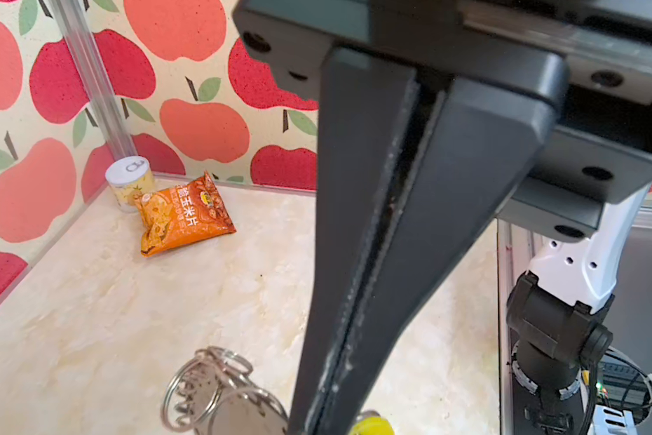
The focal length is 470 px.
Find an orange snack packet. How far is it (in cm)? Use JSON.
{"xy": [186, 215], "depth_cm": 75.8}
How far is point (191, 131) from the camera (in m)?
0.913
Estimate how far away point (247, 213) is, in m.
0.801
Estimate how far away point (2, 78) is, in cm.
73.4
